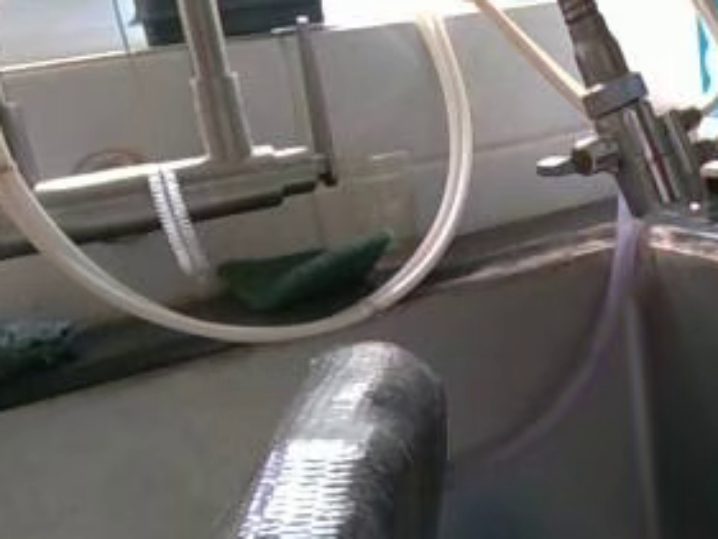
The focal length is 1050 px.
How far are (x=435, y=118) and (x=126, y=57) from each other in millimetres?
156

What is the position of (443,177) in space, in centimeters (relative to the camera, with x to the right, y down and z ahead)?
(4.6, -5.0, 56.0)

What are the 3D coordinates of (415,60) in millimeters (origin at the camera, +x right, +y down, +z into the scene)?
(31, -112, 563)

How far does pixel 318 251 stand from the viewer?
1.687 feet

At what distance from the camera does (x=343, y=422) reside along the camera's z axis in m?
0.078

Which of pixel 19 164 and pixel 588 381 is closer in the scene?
pixel 19 164

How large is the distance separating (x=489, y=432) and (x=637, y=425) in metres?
0.091

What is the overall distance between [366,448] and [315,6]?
501 millimetres

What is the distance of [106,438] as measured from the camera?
1.567 ft

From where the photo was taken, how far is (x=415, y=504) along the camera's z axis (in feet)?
0.261

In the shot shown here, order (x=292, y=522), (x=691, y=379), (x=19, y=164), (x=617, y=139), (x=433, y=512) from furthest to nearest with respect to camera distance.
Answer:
(x=691, y=379) > (x=19, y=164) > (x=617, y=139) > (x=433, y=512) > (x=292, y=522)

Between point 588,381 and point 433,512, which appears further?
point 588,381

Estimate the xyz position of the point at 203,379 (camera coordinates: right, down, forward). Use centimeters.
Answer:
(-7.0, 5.0, 49.0)

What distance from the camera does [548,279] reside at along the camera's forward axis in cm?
54.6

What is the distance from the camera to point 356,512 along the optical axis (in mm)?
67

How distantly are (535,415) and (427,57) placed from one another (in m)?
0.201

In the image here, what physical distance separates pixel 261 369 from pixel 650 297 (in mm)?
207

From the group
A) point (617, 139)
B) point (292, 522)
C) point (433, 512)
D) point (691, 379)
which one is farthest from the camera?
point (691, 379)

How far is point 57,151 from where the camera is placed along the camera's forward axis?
0.516m

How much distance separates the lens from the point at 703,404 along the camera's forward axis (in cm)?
51.5

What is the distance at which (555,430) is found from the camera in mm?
559

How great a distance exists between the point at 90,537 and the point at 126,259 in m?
0.125
